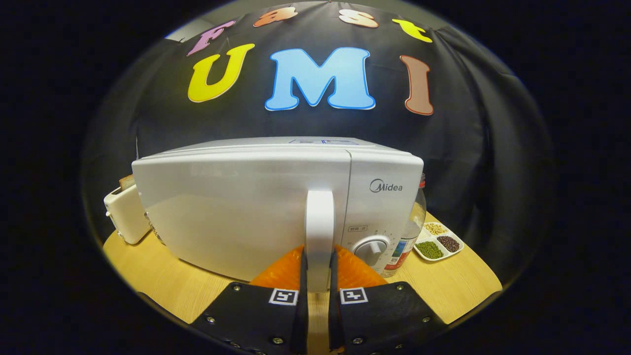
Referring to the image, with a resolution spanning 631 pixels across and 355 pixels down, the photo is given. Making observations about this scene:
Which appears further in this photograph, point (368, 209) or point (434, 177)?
point (434, 177)

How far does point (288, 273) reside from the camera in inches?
3.53

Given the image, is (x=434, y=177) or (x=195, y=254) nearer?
(x=195, y=254)

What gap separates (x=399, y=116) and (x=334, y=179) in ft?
1.579

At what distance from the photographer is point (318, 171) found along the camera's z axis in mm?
111

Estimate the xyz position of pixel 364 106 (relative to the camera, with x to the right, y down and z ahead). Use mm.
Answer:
(139, -277, 437)

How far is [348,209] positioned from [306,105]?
454 mm

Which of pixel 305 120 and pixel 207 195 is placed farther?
pixel 305 120

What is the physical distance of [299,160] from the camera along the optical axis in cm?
10.8

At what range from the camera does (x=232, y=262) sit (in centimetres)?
15.7

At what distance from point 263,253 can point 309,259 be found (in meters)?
0.060

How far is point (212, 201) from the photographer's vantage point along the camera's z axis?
0.120 metres

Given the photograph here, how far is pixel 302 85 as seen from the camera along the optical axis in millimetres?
422

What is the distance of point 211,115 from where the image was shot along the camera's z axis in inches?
17.70

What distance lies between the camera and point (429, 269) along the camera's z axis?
221mm

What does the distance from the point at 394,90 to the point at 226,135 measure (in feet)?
1.986

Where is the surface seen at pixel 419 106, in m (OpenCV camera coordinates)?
(0.345, -0.309, 0.416)

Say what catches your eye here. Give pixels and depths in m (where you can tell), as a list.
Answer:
- pale wooden worktop (458, 281)
- clear glass jar (411, 227)
- white toaster (125, 214)
- white box-shaped microwave oven (236, 212): 0.124 m
